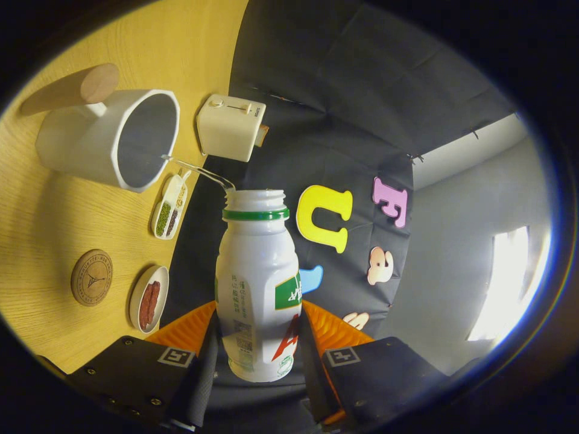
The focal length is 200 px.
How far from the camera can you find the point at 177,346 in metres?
0.065

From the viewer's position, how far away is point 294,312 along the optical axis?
0.345 feet

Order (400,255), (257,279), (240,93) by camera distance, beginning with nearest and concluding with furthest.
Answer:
(257,279) → (240,93) → (400,255)

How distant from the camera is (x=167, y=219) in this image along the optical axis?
384 mm

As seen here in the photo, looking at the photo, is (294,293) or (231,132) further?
(231,132)

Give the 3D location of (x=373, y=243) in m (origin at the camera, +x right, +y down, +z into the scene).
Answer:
(0.472, 0.160, 1.023)

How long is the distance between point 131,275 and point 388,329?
1.576m

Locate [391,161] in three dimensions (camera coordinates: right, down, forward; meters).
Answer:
(0.684, -0.417, 1.141)

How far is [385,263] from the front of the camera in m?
1.041

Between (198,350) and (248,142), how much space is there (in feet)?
1.789

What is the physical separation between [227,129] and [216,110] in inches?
2.79

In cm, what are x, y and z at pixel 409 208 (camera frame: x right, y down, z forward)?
(82.7, -7.1, 117.0)

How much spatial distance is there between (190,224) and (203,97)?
53.9 cm

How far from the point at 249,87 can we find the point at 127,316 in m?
1.100

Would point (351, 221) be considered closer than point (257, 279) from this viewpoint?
No

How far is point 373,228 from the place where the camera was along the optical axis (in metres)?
1.030

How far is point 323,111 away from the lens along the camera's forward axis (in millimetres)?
916

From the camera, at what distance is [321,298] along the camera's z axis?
872 millimetres

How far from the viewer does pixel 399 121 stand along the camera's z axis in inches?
33.42

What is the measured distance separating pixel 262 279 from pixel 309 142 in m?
0.978

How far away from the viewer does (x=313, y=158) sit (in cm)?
94.2

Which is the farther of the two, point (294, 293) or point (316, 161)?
point (316, 161)

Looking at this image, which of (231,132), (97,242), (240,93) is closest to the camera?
(97,242)
